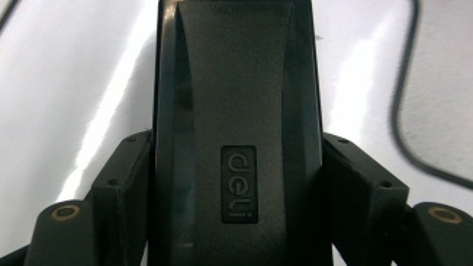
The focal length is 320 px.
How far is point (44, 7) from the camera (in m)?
0.13
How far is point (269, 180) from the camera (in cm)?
7.9
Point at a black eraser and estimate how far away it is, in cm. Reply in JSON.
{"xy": [235, 150], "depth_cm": 8.0}
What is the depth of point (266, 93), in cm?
8.4
